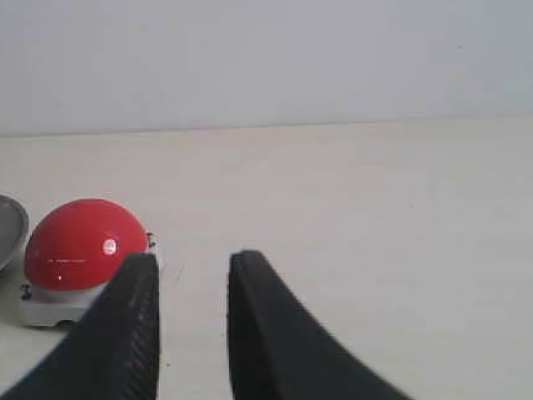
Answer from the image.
The gap from the gripper tips to the red button seen at x=85, y=244 is around 0.31 m.
